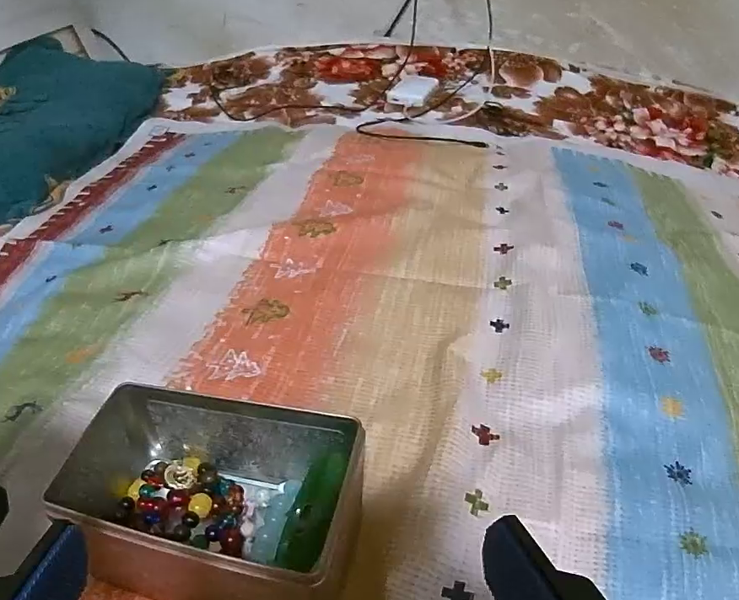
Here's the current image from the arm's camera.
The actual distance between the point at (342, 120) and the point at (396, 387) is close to six hundred twenty-two millimetres.
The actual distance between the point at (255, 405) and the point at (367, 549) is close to ninety-seven millimetres.
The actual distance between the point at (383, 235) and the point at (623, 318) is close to two hundred forty-five millimetres.
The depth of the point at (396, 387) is three hundred fifty-seven millimetres.
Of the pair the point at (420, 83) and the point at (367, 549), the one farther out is the point at (420, 83).
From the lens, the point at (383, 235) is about five hundred twenty-five millimetres away.
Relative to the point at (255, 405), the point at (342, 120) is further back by five hundred ninety-eight millimetres.
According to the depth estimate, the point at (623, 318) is four hundred fourteen millimetres from the camera.
